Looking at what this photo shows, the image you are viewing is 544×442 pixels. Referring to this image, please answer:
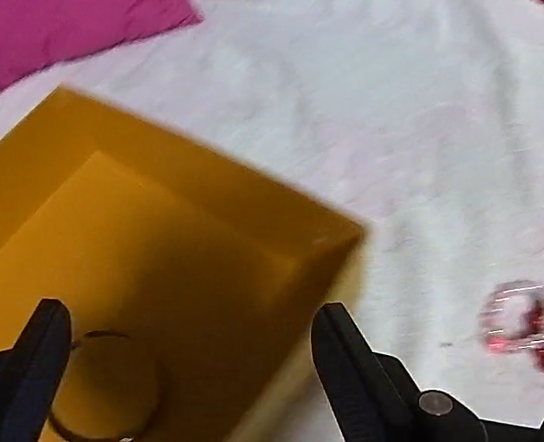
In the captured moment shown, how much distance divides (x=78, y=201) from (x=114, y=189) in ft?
0.082

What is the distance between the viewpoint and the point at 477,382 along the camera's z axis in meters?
0.217

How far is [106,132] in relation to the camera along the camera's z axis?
0.892ft

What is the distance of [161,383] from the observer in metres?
0.212

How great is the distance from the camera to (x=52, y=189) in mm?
280

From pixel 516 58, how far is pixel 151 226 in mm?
367

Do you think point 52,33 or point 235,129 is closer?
point 235,129

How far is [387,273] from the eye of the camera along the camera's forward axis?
0.259 metres

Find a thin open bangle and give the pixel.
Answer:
(106, 393)

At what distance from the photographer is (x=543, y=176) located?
0.298 m

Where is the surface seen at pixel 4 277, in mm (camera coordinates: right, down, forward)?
(-159, 37, 253)

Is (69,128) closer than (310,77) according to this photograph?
Yes

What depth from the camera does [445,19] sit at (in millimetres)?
439

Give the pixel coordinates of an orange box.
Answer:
[195,140]

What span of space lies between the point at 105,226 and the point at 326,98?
19.3 cm

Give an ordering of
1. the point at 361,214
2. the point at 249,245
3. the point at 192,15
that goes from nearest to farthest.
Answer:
1. the point at 249,245
2. the point at 361,214
3. the point at 192,15

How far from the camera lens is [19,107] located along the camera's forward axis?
37.8cm

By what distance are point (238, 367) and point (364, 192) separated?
0.137m

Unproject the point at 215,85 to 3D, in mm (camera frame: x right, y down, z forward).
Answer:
(-45, -111, 379)
